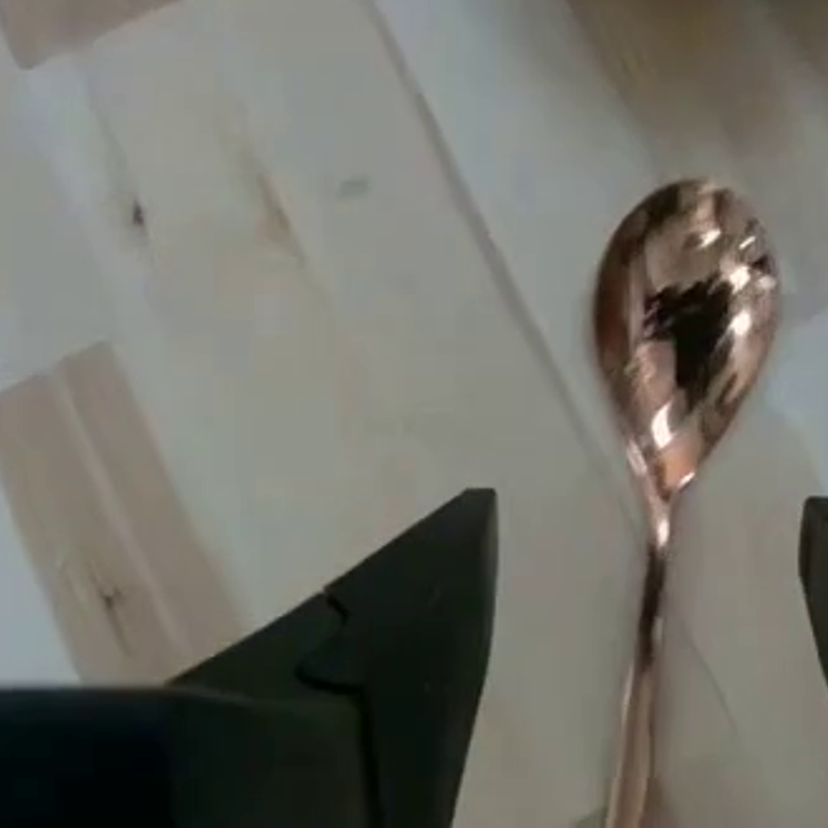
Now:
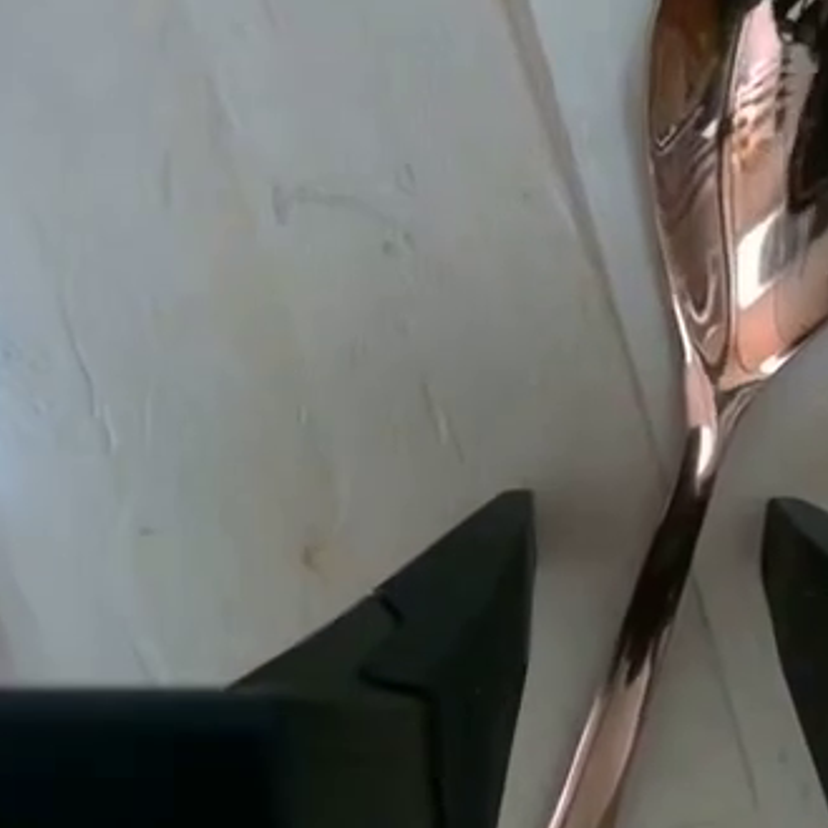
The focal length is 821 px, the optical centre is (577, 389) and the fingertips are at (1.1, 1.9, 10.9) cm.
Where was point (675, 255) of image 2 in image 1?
[628, 425]
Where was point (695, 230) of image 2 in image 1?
[638, 417]
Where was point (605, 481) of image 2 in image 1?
[606, 555]
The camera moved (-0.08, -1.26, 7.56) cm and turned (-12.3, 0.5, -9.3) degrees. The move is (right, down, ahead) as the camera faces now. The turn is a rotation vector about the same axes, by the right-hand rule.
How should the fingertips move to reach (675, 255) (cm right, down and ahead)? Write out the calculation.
Same point in image 1: (628, 425)
Lens distortion: small
Corrected for the turn = (628, 425) rotated by (12.3, -0.5, 9.3) degrees = (629, 256)
Parallax in x = 629 - 675 = -46 px
Pixels from centre = 629 - 577 = 52 px
Depth = (focal length * move right - pixels from centre * move ahead) / parallax = (821 * (-0.08) - 52 * 7.56) / (-46) = (-65.68 - 393.12) / (-46) = -458.8 / (-46) = 10.0 cm
Right of the camera = (x - centre x) * depth / focal length = (675 - 577) * 10.0 / 821 = 1.2 cm
Down from the camera = (y - centre y) * depth / focal length = (255 - 389) * 10.0 / 821 = -1.6 cm
From the fingertips = (right, down, depth) - fingertips = (1.2, -1.6, 10.0) - (1.1, 1.9, 10.9) = (0.1, -3.5, -0.9) cm
Is that point where the fingertips would close? no
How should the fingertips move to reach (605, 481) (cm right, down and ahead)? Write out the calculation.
Same point in image 1: (606, 555)
Lens distortion: small
Corrected for the turn = (606, 555) rotated by (12.3, -0.5, 9.3) degrees = (586, 379)
Parallax in y = 379 - 481 = -102 px
Pixels from centre = 379 - 389 = -10 px
Depth = (focal length * move down - pixels from centre * move ahead) / parallax = (821 * (-1.26) - (-10) * 7.56) / (-102) = (-1034.46 - (-75.6)) / (-102) = -958.86 / (-102) = 9.4 cm
Right of the camera = (x - centre x) * depth / focal length = (605 - 577) * 9.4 / 821 = 0.3 cm
Down from the camera = (y - centre y) * depth / focal length = (481 - 389) * 9.4 / 821 = 1.1 cm
From the fingertips = (right, down, depth) - fingertips = (0.3, 1.1, 9.4) - (1.1, 1.9, 10.9) = (-0.8, -0.8, -1.5) cm
Is that point where the fingertips would close? maybe
